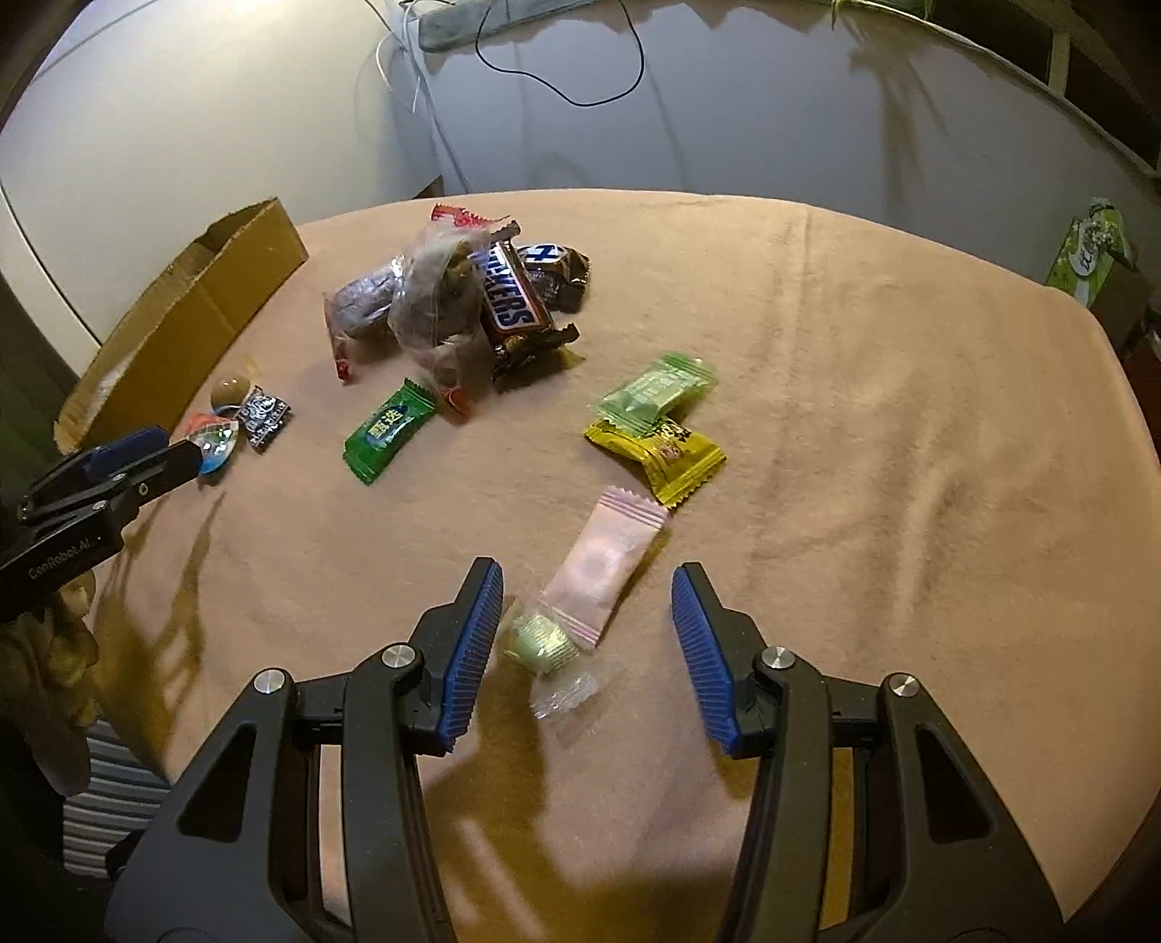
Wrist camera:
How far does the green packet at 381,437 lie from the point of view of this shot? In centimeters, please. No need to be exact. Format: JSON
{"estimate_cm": 17}

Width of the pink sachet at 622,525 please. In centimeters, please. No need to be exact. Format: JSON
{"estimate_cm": 2}

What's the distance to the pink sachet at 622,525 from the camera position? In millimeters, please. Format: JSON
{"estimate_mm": 135}

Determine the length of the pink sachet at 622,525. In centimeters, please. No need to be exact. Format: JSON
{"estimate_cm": 5}

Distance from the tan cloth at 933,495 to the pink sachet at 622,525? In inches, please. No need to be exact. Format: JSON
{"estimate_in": 4}

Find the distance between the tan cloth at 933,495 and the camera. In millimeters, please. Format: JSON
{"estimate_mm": 123}

